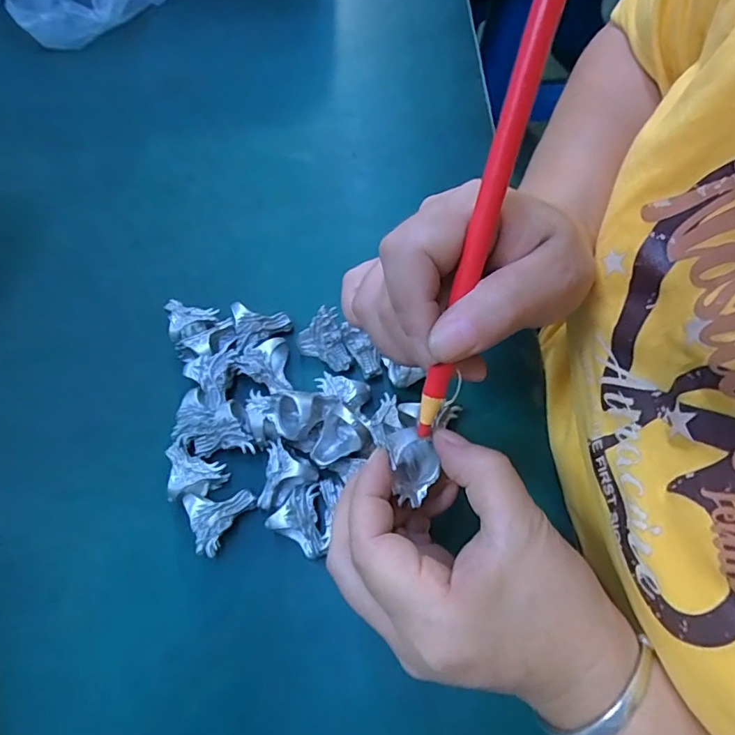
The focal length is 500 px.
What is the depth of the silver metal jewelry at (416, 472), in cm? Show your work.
Edge pixels: (404, 427), (417, 507)
Actual size ≈ 3.4 cm
Apparent size = √((417 - 404)² + (507 - 427)²) = 81 px
Distance from the camera = focal length × actual size / apparent size = 500 × 3.4 / 81 = 21.0 cm
